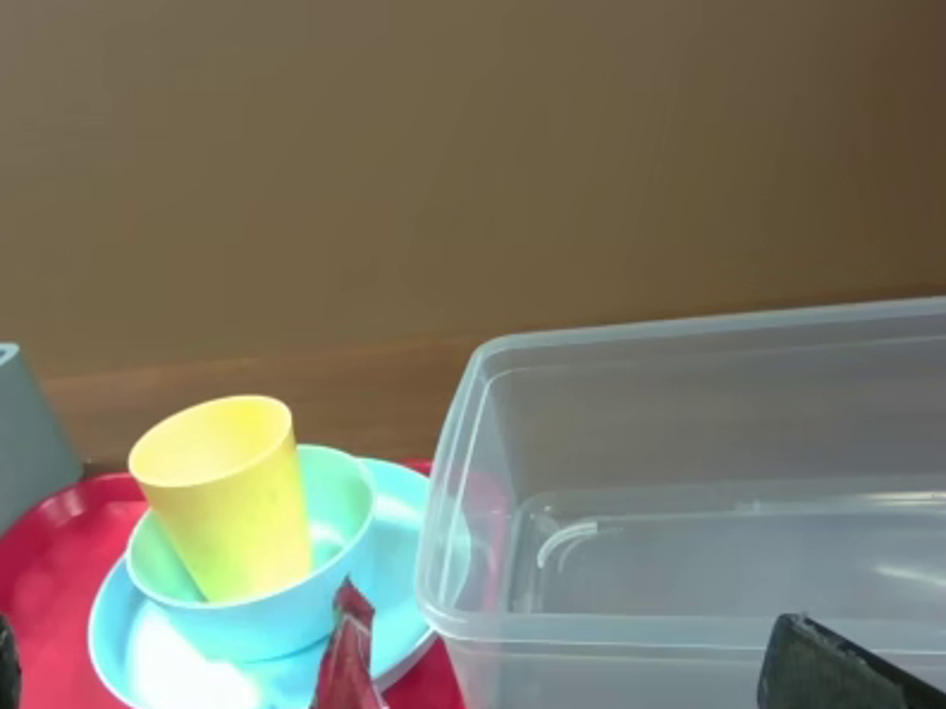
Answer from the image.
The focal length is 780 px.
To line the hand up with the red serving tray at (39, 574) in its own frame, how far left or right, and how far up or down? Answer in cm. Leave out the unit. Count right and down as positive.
(-20.1, 22.0)
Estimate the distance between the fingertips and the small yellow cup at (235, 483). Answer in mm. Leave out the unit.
234
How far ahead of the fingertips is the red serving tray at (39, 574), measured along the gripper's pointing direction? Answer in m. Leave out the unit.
0.277
